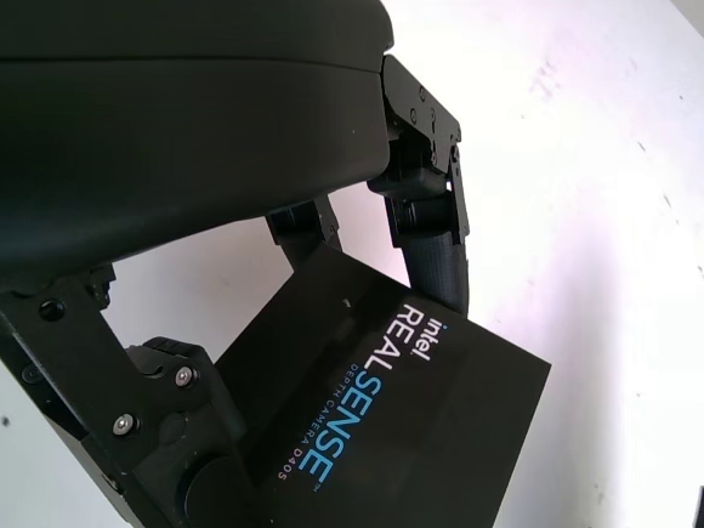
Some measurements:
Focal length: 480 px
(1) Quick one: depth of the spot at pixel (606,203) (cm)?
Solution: About 34.9 centimetres.
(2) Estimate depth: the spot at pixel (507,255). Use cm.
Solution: Its depth is about 30.5 centimetres.
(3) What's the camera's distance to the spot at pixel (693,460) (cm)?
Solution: About 31.4 centimetres from the camera.
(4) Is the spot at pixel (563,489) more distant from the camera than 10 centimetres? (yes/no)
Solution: yes
